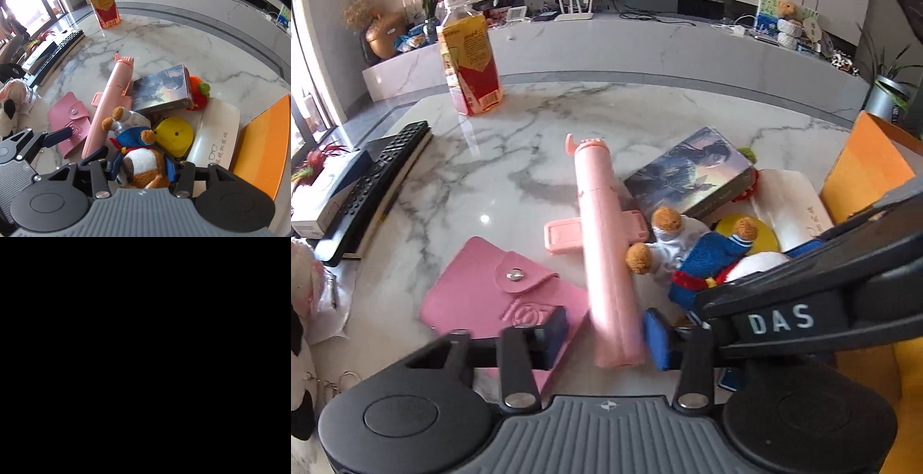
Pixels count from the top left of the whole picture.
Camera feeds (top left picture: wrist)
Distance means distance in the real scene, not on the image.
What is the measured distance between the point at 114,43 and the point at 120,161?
0.289 meters

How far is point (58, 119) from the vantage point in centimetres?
20.6

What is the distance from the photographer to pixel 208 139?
16.1 cm

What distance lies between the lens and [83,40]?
32.1cm

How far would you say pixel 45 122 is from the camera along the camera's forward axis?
23.4 cm

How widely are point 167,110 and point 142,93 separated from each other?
0.045 meters

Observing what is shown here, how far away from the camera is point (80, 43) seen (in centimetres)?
31.7

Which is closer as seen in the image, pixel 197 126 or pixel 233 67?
pixel 197 126

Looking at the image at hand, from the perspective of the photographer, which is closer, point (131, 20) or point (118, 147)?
point (118, 147)

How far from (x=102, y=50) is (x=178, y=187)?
32.7cm

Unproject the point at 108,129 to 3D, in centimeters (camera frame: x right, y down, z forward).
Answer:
(-4.4, 0.8, 17.0)

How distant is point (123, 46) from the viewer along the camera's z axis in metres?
0.282

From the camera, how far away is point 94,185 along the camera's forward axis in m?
0.064

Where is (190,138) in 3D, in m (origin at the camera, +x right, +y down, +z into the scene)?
(0.063, 0.020, 0.173)

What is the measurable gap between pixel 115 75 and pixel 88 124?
0.086m

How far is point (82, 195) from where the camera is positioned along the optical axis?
53mm

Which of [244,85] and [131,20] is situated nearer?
[244,85]
